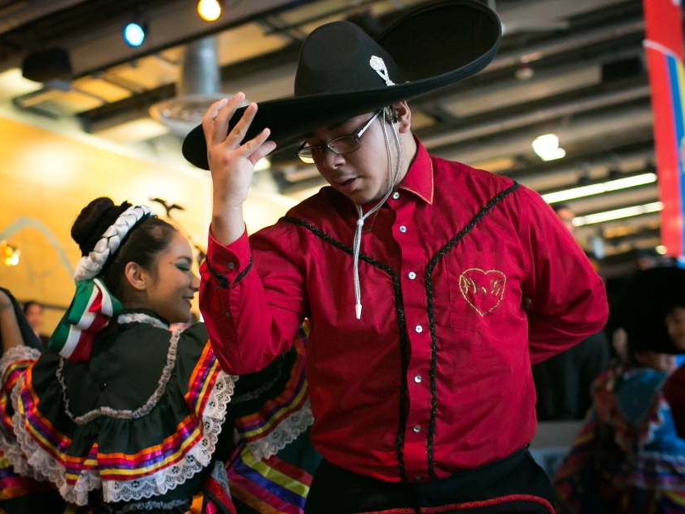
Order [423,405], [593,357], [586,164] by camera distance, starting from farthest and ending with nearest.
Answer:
[586,164] → [593,357] → [423,405]

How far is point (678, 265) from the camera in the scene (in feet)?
14.2

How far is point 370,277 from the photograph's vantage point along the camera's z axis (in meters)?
1.56

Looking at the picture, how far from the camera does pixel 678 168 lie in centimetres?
451

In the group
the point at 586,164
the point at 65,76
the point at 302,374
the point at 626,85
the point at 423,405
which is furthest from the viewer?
the point at 586,164

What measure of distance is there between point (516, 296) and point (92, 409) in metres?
1.20

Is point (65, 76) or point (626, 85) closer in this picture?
point (65, 76)

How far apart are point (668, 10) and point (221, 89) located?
198 inches

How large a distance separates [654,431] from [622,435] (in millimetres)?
166

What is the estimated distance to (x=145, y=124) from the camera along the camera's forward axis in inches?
370

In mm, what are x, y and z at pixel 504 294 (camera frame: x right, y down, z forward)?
(279, 65, 1551)

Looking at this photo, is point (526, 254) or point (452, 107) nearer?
point (526, 254)

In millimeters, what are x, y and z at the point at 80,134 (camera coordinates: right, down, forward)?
(-2878, -1346, 9571)

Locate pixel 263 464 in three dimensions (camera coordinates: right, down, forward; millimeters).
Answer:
(-196, 515, 2193)

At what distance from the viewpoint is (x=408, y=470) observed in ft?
4.85

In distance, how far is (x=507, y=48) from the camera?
8365 mm

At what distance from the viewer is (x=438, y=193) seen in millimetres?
1637

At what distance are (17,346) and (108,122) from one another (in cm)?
733

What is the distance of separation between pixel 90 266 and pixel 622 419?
10.3 feet

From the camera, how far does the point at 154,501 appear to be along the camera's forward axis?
85.2 inches

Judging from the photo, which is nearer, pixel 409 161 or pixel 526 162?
pixel 409 161

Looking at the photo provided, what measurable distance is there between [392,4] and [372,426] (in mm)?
6288

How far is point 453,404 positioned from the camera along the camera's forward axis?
4.88 ft
